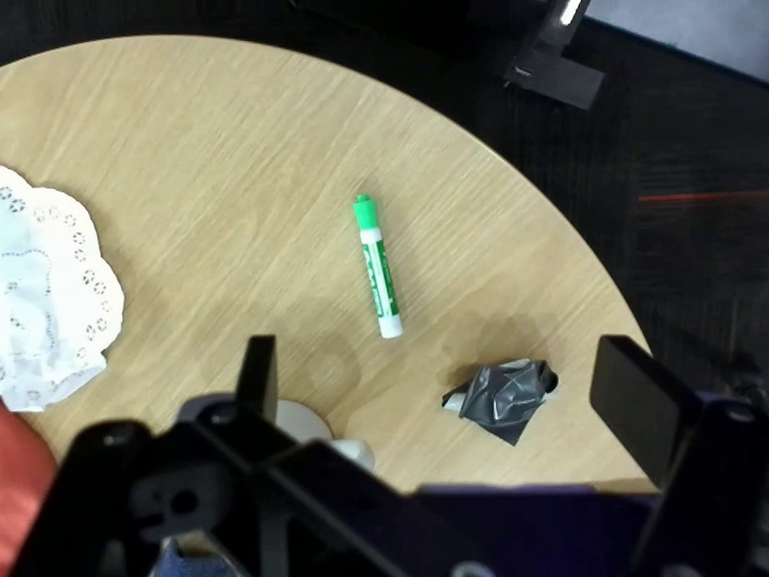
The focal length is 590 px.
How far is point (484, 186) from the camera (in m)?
0.466
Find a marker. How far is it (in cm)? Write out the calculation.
Position in the image: (378, 269)
Edge pixels: (362, 195), (393, 337)
Size in the image = √((393 - 362)² + (337 - 195)²) = 145 px
Real size ≈ 12.0 cm
Distance from the camera = focal length × real size / size in the image = 590 × 12.0 / 145 = 48.8 cm
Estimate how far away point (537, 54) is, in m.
1.056
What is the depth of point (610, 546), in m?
0.084
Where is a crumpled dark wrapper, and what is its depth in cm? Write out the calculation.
Position in the image: (501, 394)
Edge pixels: (476, 424), (524, 359)
Size in the image = √((524 - 476)² + (424 - 359)²) = 81 px
Real size ≈ 6.7 cm
Distance from the camera = focal length × real size / size in the image = 590 × 6.7 / 81 = 48.8 cm
